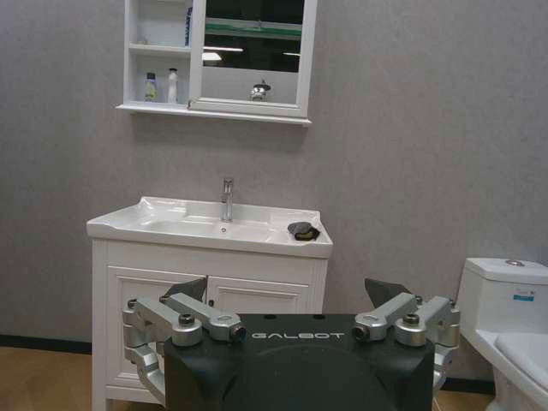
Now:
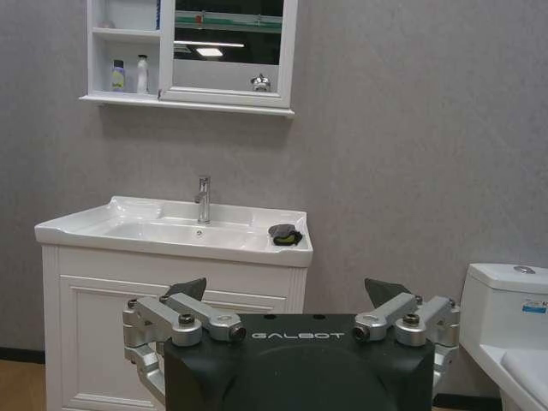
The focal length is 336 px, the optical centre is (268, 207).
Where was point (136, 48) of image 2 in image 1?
[166, 62]
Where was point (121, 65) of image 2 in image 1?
[153, 77]
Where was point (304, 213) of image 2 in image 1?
[317, 212]
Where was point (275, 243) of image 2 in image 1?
[296, 238]
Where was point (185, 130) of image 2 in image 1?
[209, 136]
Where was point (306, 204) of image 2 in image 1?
[319, 204]
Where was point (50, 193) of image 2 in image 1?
[82, 193]
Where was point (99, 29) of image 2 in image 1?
[135, 45]
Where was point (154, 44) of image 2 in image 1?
[183, 59]
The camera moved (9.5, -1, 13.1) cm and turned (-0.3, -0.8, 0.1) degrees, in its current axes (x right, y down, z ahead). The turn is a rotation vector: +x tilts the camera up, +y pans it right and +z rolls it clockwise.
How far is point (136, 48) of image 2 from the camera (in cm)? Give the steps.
Match in image 1: (166, 62)
Lens distortion: small
Corrected for the turn = (166, 62) rotated by (0.3, 0.8, -0.1) degrees = (171, 61)
Shift in x = 171 - 136 = 35 px
Pixels from centre = 171 - 268 = -97 px
Depth = (focal length × move right - pixels from centre × move ahead) / shift = (336 × 9.5 - (-97) × 13.1) / 35 = (3192 - (-1270.7)) / 35 = 4462.7 / 35 = 127.5 cm
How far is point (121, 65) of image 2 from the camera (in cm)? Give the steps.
Match in image 1: (153, 77)
Lens distortion: small
Corrected for the turn = (153, 77) rotated by (0.3, 0.8, -0.1) degrees = (158, 76)
Shift in x = 158 - 121 = 37 px
Pixels from centre = 158 - 268 = -110 px
Depth = (focal length × move right - pixels from centre × move ahead) / shift = (336 × 9.5 - (-110) × 13.1) / 37 = (3192 - (-1441)) / 37 = 4633 / 37 = 125.2 cm
